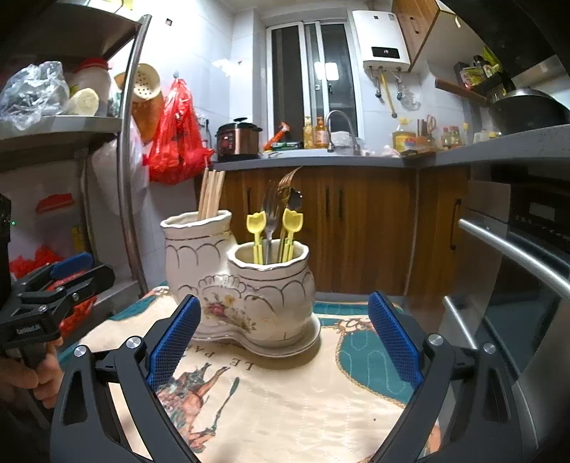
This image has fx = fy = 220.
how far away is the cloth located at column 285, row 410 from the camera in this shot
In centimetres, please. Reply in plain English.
Roughly 15.0 cm from the viewpoint.
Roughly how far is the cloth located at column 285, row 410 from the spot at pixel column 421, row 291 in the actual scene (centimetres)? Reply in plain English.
84.7 cm
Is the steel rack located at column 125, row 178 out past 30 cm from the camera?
yes
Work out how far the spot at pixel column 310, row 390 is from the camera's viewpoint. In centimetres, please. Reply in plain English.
It's 17.2 cm away.
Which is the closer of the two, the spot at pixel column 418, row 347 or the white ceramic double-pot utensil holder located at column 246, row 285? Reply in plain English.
The spot at pixel column 418, row 347 is the nearer one.
